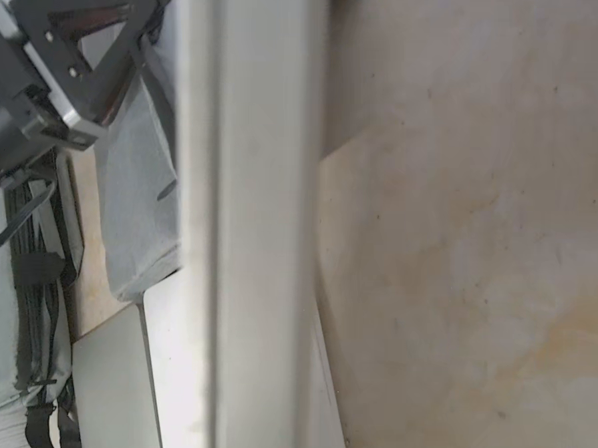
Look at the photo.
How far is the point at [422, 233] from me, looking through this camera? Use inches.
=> 9.7 inches
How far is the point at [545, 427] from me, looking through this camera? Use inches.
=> 7.9 inches
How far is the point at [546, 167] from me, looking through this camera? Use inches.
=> 8.3 inches
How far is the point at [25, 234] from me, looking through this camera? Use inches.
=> 20.3 inches
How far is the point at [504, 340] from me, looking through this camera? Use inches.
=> 8.5 inches
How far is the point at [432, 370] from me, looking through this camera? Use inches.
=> 9.3 inches
